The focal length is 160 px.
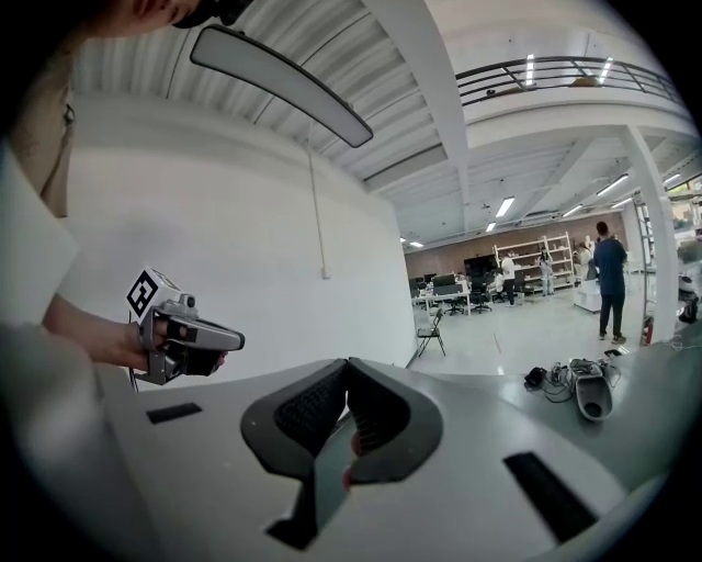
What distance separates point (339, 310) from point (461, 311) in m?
5.06

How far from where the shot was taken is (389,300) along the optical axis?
7.162 ft

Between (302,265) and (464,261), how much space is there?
17.909 feet

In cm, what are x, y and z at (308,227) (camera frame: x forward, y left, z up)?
(127.1, 33.9, 41.7)

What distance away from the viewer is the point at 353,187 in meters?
1.91

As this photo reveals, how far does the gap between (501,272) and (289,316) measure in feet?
20.82

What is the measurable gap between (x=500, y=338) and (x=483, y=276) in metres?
3.03

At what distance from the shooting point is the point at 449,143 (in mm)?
1212

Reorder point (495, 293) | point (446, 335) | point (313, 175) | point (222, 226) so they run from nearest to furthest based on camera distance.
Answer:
point (222, 226) → point (313, 175) → point (446, 335) → point (495, 293)

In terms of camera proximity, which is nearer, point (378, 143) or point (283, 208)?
point (283, 208)

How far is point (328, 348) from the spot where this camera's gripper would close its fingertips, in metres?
1.25

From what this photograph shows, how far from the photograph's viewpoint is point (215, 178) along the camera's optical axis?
722mm

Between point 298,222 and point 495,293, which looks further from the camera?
point 495,293

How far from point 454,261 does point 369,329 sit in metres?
4.66

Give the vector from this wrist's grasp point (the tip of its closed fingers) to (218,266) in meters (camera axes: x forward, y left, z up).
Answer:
(0.627, 0.685, 0.126)

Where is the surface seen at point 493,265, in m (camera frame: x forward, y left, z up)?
(4.567, -4.752, 0.502)

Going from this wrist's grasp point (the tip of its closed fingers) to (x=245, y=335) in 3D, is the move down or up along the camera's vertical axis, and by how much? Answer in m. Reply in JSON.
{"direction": "down", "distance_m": 0.247}

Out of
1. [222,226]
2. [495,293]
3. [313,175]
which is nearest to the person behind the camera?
[222,226]

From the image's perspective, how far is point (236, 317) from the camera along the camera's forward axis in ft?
2.52

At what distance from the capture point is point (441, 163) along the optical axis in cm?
152.8

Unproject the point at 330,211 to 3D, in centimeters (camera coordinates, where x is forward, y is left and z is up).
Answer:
(150.7, 19.6, 65.5)

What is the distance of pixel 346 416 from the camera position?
49.46 inches

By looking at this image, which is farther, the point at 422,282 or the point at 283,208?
the point at 422,282

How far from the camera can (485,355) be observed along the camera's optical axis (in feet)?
7.05

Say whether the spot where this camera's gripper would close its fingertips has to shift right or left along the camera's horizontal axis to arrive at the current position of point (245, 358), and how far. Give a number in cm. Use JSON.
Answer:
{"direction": "left", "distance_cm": 56.7}

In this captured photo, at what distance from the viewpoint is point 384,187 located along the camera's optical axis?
201.6cm

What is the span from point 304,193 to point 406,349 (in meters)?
2.50
